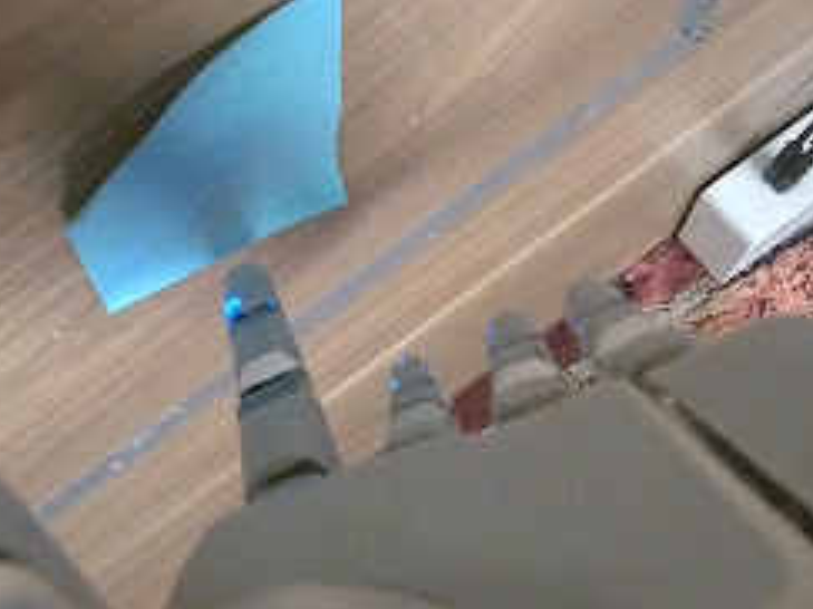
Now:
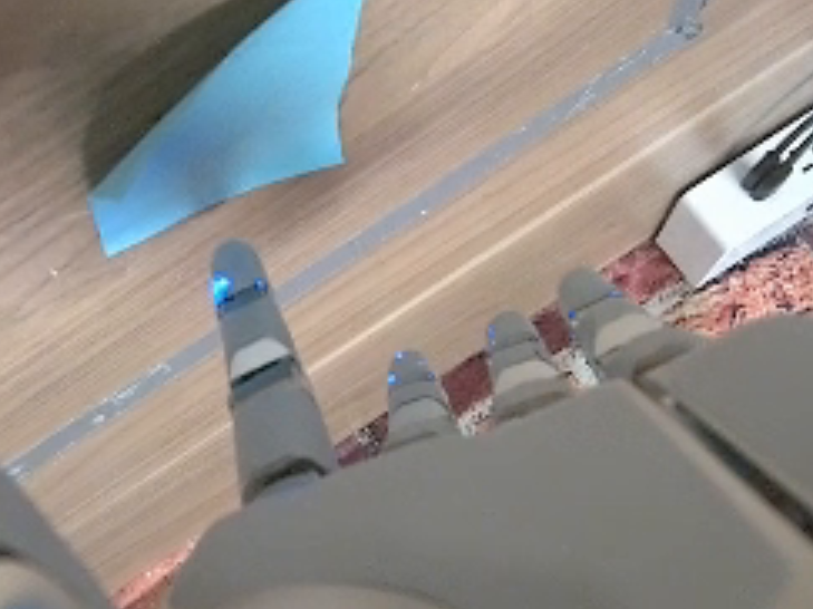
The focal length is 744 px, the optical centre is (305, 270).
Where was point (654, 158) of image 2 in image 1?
[672, 157]
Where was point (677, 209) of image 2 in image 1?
[698, 205]
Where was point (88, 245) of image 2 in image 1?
[90, 306]
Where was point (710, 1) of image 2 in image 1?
[718, 3]
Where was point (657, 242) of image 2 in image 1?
[679, 239]
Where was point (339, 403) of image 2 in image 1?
[361, 424]
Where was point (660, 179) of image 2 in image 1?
[680, 176]
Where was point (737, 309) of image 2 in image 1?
[766, 303]
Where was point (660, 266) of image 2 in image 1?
[684, 262]
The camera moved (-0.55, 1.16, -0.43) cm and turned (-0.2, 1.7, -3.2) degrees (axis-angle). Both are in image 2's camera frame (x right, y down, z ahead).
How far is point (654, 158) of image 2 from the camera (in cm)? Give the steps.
In image 1: (672, 157)
Lens distortion: small, but non-square pixels can throw off triangulation
Depth by eye ~ 42.5 cm
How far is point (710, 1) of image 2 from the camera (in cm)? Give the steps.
In image 1: (718, 3)
Lens distortion: small, but non-square pixels can throw off triangulation
Depth by eye ~ 30.6 cm
